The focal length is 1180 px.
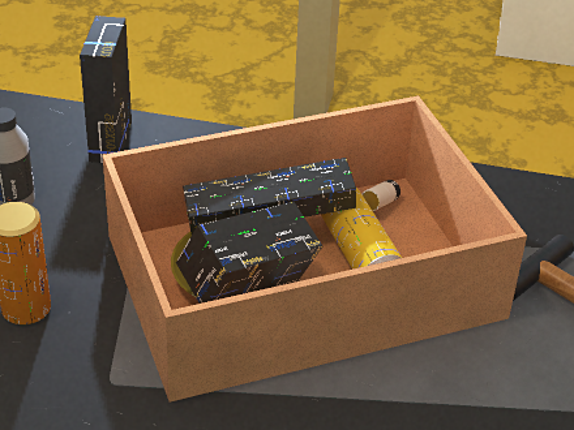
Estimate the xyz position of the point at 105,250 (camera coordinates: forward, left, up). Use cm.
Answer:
(134.3, 20.8, -4.1)

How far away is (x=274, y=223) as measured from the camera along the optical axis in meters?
1.222

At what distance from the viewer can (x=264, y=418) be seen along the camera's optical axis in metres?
1.166

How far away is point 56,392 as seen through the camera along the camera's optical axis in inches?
46.49

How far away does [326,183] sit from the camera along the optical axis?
1304 mm

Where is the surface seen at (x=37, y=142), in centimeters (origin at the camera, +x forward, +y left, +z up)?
(149.2, 31.9, 9.2)

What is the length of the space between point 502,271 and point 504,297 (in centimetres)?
4.1

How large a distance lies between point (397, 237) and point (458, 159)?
0.127m

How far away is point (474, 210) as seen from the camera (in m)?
1.291

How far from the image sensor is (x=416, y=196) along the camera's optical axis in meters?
1.431

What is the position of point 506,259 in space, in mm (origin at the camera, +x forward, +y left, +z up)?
(1218, -226, -46)

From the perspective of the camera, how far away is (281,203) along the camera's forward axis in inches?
50.91

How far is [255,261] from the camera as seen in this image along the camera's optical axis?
3.867ft

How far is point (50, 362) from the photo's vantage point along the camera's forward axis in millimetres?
1211
